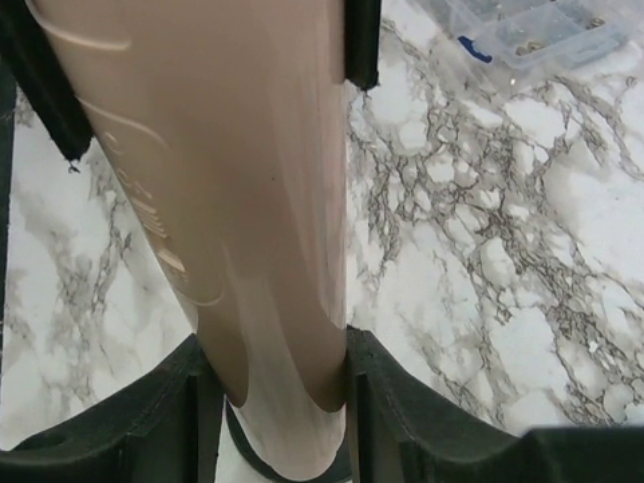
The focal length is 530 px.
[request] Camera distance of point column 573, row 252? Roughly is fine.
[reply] Maybe 38cm.
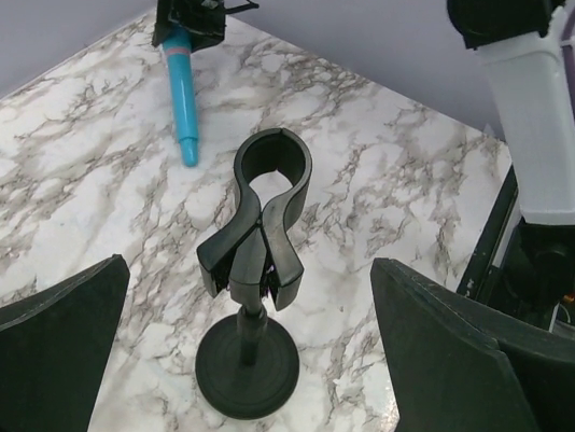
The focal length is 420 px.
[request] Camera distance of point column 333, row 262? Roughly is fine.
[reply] Maybe 53cm.
